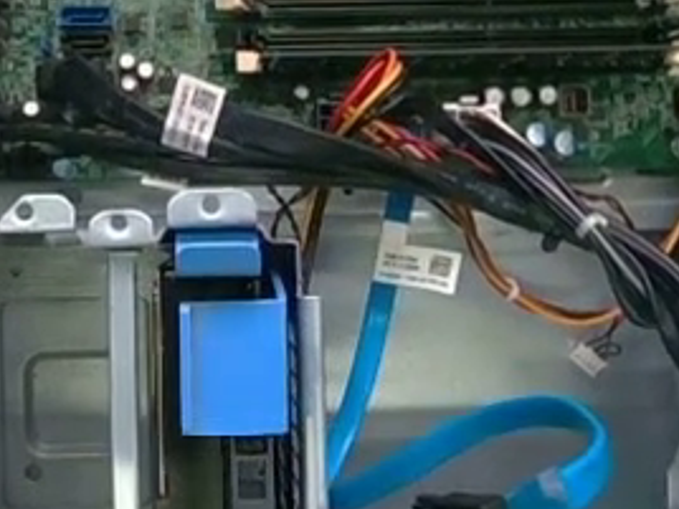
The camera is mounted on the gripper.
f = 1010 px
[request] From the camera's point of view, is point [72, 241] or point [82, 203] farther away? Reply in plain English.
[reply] Farther: point [82, 203]
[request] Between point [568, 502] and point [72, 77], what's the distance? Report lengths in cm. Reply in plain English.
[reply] Estimated: 17 cm.
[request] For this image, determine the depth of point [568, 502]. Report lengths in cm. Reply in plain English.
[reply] Estimated at 21 cm.
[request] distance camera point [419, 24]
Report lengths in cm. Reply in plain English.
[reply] Somewhere near 34 cm.
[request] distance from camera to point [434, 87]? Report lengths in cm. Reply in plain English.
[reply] It's 34 cm away.
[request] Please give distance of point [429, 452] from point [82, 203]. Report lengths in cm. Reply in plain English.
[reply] About 16 cm apart.
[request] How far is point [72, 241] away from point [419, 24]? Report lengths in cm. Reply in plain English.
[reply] Close to 17 cm.
